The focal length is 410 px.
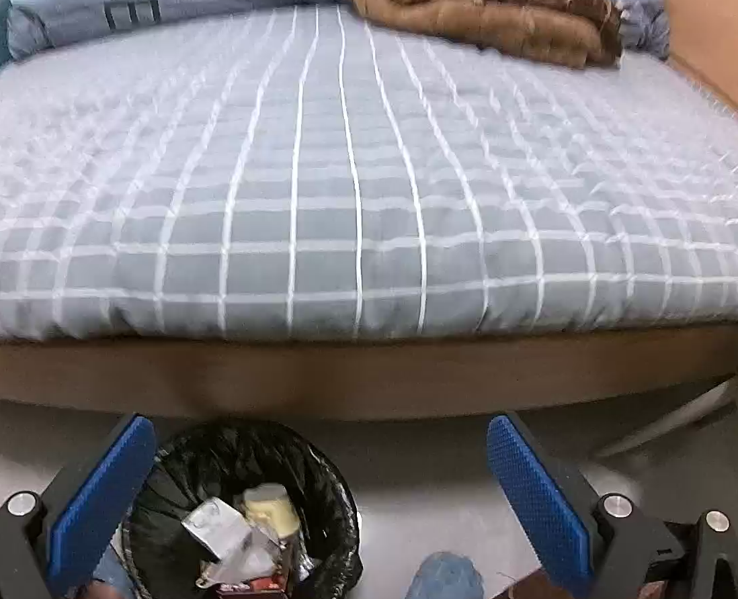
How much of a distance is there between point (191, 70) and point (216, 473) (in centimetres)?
60.6

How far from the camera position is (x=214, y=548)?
1.551 feet

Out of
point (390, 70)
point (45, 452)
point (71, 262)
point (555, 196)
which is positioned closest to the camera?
point (71, 262)

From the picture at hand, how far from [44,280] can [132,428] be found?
0.277m

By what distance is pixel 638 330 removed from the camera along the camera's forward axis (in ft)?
1.185

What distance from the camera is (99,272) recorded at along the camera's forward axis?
275 millimetres

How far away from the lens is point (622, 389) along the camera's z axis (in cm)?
48.8

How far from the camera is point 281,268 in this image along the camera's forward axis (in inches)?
11.40

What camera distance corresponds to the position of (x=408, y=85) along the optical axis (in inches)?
19.12

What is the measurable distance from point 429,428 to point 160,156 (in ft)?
2.049

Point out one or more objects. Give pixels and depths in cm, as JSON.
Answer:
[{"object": "red carton", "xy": [251, 595], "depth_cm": 41.3}, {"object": "white box", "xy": [218, 522], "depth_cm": 49.9}, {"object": "black liner", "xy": [181, 465], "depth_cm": 45.8}]

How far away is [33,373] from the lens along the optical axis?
37.1cm

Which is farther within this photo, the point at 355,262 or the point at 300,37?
the point at 300,37

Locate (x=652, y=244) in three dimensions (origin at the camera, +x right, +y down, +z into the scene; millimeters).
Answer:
(268, -51, 320)

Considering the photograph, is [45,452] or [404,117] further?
[45,452]

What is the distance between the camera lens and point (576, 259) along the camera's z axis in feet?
1.015

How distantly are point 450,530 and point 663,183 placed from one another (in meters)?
0.611

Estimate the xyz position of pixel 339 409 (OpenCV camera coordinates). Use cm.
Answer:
(-3.3, 12.5, 45.7)
